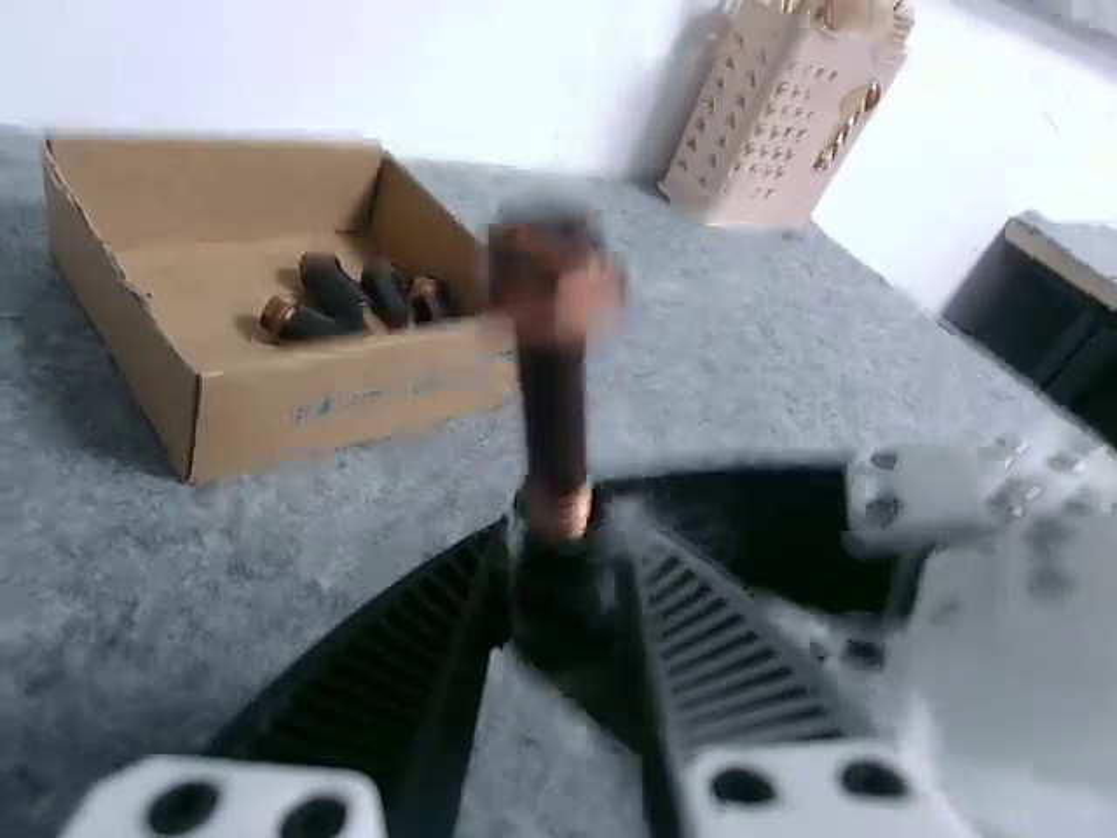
Edge to edge, the cardboard box spans 15.9 cm.
Of the cardboard box and the beige slotted holder, the shallower in depth is the cardboard box.
